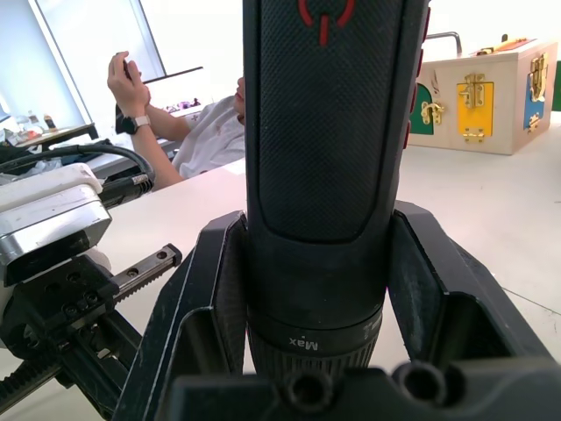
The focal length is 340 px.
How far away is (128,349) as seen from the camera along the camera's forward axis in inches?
6.24

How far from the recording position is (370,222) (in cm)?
7.4

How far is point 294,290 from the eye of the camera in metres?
0.080

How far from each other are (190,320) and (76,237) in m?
0.096

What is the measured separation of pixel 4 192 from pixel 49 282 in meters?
0.059

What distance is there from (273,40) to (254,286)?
5.6cm

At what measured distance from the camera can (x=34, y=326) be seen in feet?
0.496

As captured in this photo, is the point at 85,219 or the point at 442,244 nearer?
the point at 442,244

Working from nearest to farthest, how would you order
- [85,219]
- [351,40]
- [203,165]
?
[351,40] < [85,219] < [203,165]

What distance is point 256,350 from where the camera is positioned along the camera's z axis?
93 millimetres

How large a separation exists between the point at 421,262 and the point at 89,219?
117 mm

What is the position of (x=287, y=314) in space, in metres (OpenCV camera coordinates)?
(0.002, 0.026, 0.084)

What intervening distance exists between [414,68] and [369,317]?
0.197 ft

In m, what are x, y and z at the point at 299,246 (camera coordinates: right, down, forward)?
(0.004, 0.008, 0.075)

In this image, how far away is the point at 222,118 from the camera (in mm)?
1028

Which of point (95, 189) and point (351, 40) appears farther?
point (95, 189)

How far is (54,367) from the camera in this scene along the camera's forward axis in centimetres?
16.2

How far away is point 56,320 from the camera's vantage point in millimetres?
147

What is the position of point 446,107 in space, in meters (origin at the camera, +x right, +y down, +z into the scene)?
(0.242, -0.147, 0.495)

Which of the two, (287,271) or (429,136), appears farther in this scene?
(429,136)

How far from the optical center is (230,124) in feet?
3.292

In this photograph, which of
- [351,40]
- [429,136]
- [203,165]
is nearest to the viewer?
[351,40]
